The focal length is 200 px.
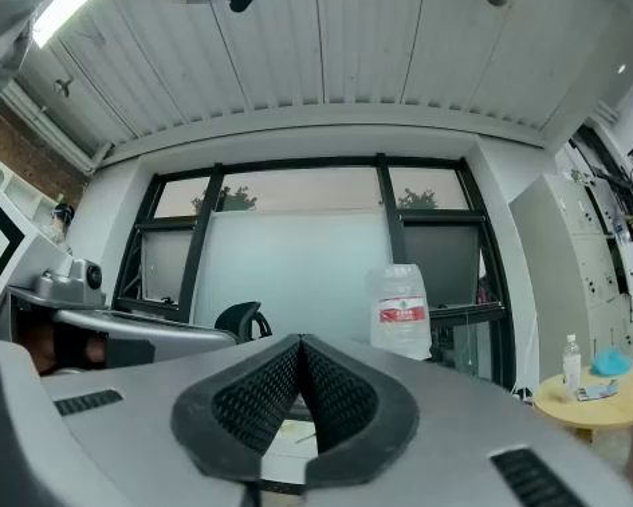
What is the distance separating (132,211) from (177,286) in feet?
3.402

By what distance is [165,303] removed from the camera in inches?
60.48

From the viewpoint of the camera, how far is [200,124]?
1.673m

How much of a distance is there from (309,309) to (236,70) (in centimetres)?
206.9

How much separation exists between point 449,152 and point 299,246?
1.820 metres

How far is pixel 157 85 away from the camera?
47.41 inches

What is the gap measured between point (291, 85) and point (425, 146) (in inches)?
55.22

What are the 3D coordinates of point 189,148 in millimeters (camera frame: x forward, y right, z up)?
(1695, -1296, 1066)

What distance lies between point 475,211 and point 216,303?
244.2 centimetres

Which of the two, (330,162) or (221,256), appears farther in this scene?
(330,162)

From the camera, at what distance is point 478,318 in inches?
52.07

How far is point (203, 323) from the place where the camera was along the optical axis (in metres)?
1.515

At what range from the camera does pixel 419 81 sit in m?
1.336

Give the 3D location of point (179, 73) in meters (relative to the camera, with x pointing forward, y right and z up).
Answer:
(1.159, -1.202, 1.572)

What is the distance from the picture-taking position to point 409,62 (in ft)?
3.873

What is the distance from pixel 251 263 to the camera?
1.647m

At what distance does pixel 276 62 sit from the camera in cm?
122.4

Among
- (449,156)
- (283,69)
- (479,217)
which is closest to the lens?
(283,69)

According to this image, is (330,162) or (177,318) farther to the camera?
(330,162)

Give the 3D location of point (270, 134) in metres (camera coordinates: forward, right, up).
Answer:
(1.661, -0.423, 1.095)

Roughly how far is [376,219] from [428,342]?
3.695ft

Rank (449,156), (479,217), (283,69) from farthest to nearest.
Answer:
(449,156) > (479,217) > (283,69)

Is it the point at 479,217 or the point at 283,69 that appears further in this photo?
the point at 479,217
